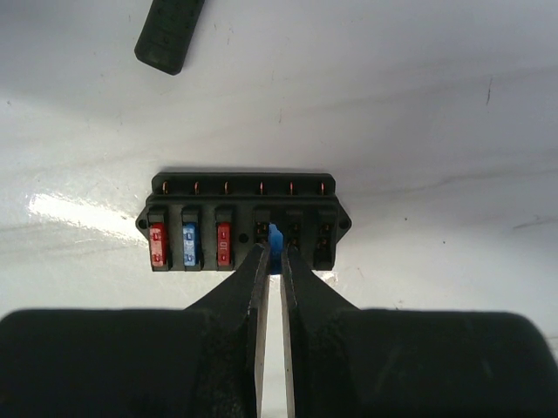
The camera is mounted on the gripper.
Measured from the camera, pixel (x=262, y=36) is 0.161 metres away.
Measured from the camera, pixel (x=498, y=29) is 0.166 metres away.
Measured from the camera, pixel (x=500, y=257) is 0.206 metres away.
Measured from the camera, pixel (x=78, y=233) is 0.188 metres away.
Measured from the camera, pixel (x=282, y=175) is 0.174 metres away.
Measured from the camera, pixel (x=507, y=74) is 0.173 metres away.
